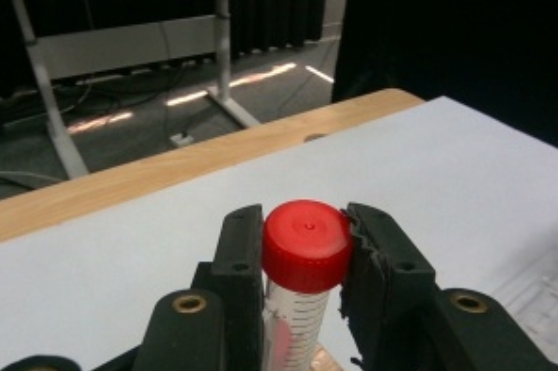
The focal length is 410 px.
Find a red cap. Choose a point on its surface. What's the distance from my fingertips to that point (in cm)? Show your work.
Where the fingertips would meet: pixel (300, 254), depth: about 11.4 cm
Red cap: pixel (306, 228), depth: about 8.3 cm
Forward = object depth - fingertip depth = 8.3 - 11.4 = -3.1 cm
Right of the fingertips: about -0.1 cm
Down from the fingertips: about -0.7 cm
Total distance = sqrt(forward^2 + right^2 + down^2) = sqrt((-3.1)^2 + (-0.1)^2 + (-0.7)^2) = 3.2 cm
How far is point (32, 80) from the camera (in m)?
1.94
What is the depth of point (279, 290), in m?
0.09
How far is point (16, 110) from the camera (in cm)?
185.2
